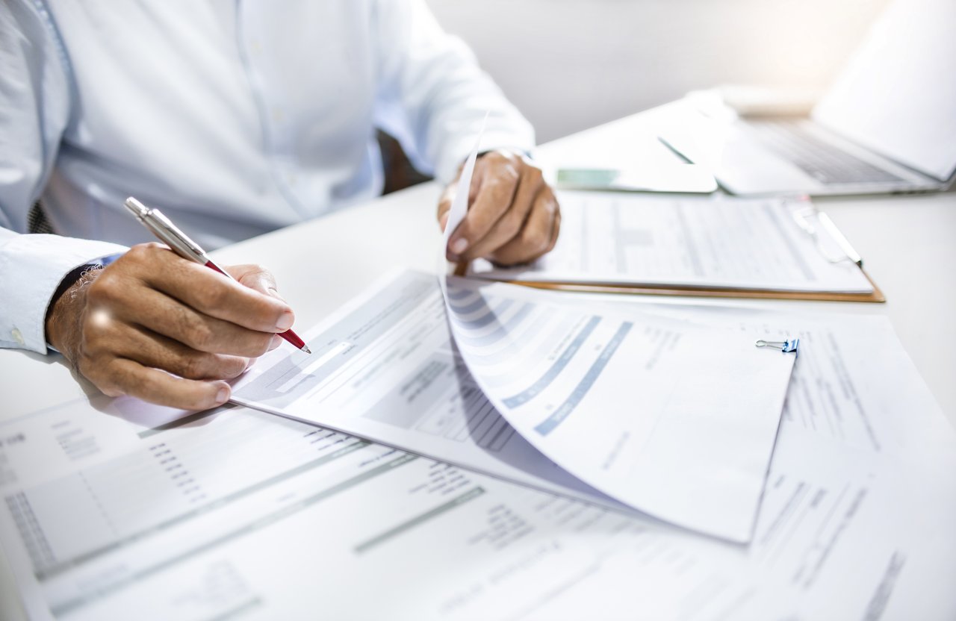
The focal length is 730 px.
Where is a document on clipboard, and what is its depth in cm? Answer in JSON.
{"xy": [696, 249], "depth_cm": 51.2}
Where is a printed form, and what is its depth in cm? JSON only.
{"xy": [547, 391], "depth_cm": 34.9}
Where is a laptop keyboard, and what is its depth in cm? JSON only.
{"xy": [818, 155], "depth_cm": 70.6}
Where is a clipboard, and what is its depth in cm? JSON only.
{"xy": [734, 292], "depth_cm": 46.1}
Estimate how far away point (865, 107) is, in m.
0.766
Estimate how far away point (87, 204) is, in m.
0.605
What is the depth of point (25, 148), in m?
0.503
